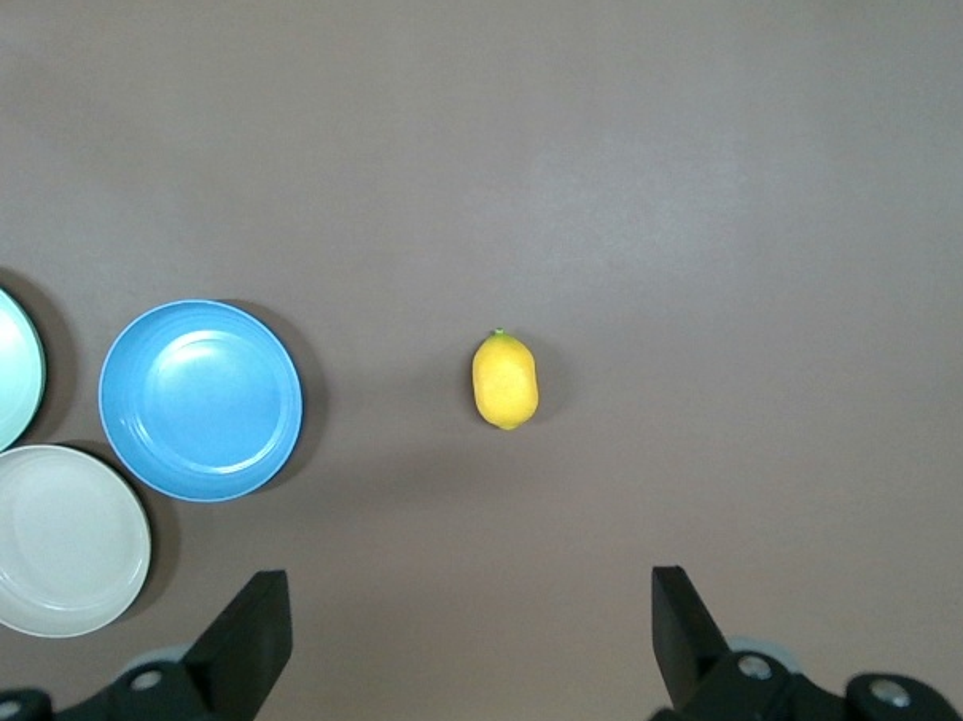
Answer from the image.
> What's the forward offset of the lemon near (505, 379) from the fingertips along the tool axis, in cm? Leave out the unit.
39.2
